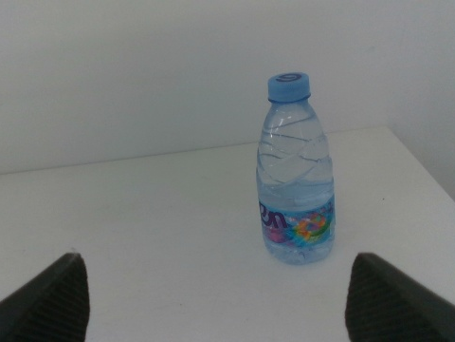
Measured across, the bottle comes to 6.0 cm.
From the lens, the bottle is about 33.4 cm away.
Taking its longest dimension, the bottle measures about 16.1 cm.
